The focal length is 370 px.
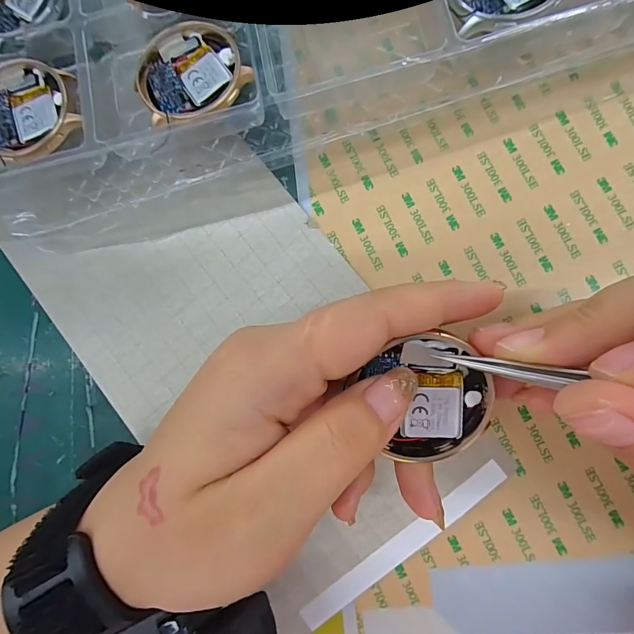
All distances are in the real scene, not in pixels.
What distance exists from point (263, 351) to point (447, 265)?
109 mm

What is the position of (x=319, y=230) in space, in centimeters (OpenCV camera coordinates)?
(0.1, -4.1, 17.6)

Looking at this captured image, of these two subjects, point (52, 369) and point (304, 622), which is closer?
point (304, 622)

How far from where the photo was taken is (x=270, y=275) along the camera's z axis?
0.179m

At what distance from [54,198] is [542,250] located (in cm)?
22.7

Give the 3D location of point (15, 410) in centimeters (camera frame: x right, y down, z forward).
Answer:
(-14.9, 4.6, 18.5)

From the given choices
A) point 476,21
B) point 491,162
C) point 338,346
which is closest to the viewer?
point 338,346

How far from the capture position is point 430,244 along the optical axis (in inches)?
6.82

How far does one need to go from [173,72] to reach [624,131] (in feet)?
0.658

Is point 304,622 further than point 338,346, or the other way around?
point 304,622

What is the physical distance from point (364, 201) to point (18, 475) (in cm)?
21.4

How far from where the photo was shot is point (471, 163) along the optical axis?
0.571ft

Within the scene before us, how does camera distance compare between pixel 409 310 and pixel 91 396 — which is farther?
pixel 91 396

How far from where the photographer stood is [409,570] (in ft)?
0.533

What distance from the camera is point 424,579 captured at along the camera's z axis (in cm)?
16.2

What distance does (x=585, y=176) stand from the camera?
0.552ft

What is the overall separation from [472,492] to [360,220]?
0.130 metres

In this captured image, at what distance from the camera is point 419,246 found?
17.4 cm

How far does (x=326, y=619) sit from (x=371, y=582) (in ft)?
0.083

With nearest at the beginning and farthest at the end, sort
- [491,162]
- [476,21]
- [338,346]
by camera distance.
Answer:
[338,346] < [476,21] < [491,162]

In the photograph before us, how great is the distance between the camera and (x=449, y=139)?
0.576 feet

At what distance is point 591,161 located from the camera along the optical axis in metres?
0.168

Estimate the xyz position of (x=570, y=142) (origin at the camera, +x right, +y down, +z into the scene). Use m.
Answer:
(0.115, -0.079, 0.170)
